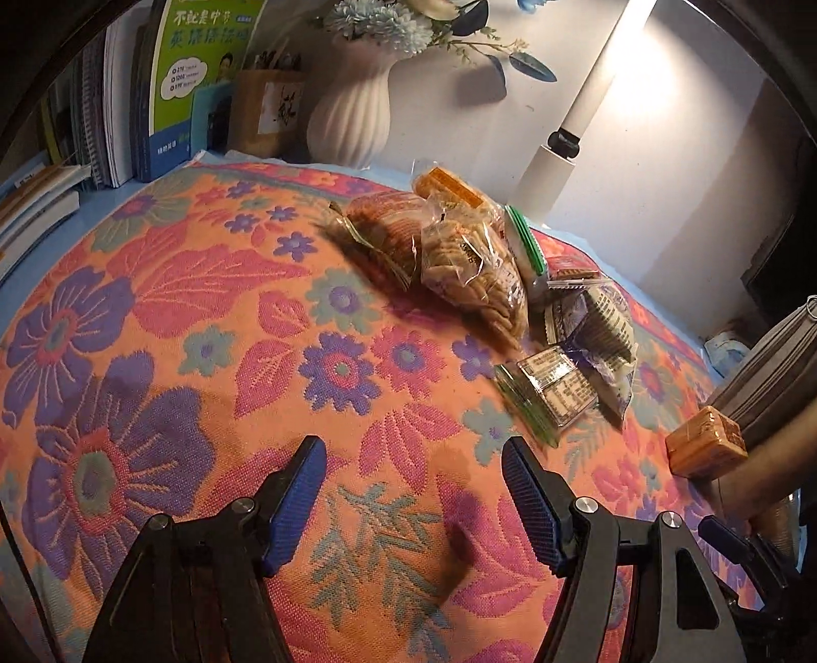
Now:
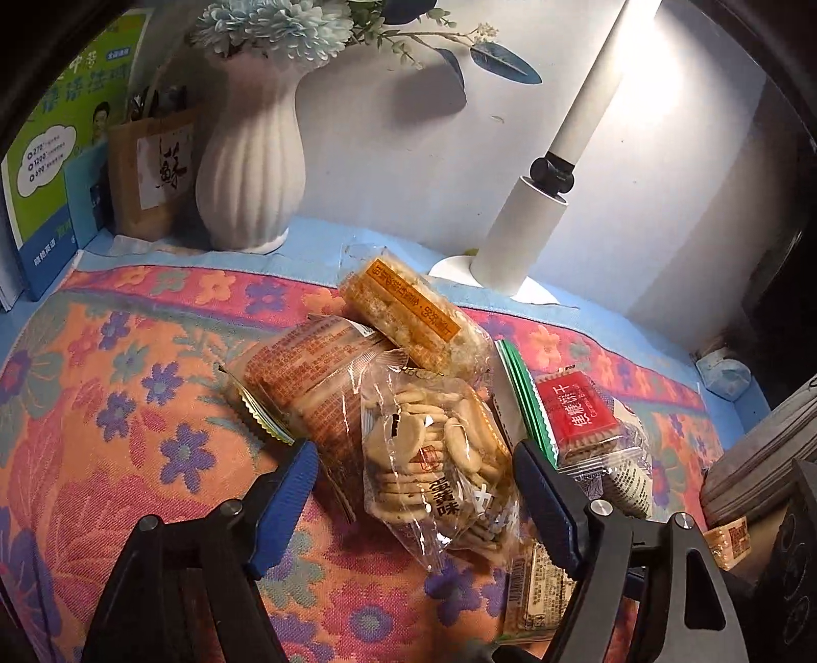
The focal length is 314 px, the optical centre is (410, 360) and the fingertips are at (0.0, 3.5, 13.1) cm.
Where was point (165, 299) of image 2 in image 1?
[285, 179]
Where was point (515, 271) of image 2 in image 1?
[536, 212]
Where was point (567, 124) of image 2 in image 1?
[574, 108]
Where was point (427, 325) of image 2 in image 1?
[464, 200]
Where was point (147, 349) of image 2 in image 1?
[270, 199]
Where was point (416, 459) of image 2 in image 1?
[456, 231]
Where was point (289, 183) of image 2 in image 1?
[379, 132]
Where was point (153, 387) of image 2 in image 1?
[275, 214]
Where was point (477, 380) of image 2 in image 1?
[493, 225]
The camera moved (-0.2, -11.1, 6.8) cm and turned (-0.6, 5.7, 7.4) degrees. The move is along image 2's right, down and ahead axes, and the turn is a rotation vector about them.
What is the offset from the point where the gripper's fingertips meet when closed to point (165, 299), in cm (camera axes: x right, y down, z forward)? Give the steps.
In image 1: (285, 179)
Lens distortion: too large to triangulate
Estimated depth ≈ 15.3 cm
Right of the camera ≈ -15.7 cm
Down from the camera ≈ -3.9 cm
Offset = (right, down, depth) - fingertips = (-15.7, -3.9, 15.3) - (0.0, 3.5, 13.1) = (-15.7, -7.4, 2.2) cm
If I closed now, would that point be between the fingertips? no
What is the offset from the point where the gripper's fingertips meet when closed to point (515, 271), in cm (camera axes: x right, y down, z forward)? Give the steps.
In image 1: (536, 212)
Lens distortion: too large to triangulate
Estimated depth ≈ 24.9 cm
Right of the camera ≈ 8.9 cm
Down from the camera ≈ -7.6 cm
Offset = (right, down, depth) - fingertips = (8.9, -7.6, 24.9) - (0.0, 3.5, 13.1) = (8.9, -11.1, 11.8) cm
If I closed now, would that point be between the fingertips? no
